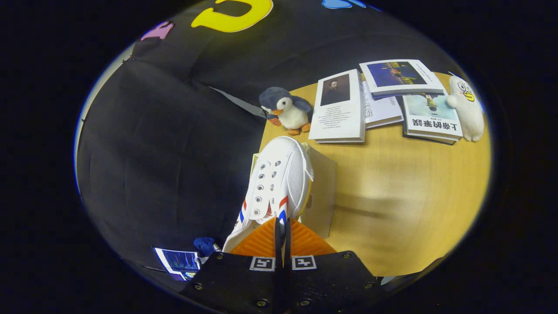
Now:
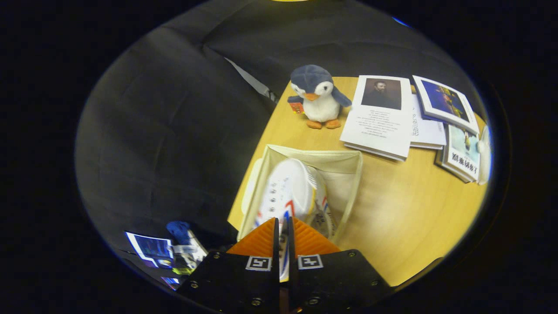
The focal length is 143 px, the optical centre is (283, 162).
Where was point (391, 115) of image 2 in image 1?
[342, 107]
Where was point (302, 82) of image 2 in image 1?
[266, 103]
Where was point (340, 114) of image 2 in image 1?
[309, 118]
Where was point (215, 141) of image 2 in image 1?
[224, 163]
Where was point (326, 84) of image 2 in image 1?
[283, 100]
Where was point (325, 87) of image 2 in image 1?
[283, 102]
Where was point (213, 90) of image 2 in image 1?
[212, 119]
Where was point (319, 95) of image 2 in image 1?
[281, 109]
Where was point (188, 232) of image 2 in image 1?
[213, 245]
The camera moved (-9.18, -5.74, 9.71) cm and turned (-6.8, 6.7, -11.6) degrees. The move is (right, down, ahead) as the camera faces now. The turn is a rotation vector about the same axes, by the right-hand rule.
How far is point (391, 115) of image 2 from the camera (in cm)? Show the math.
Match in image 1: (342, 107)
Lens distortion: too large to triangulate
Estimated depth ≈ 25.1 cm
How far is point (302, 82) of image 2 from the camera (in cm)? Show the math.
Match in image 1: (266, 103)
Lens distortion: too large to triangulate
Estimated depth ≈ 26.8 cm
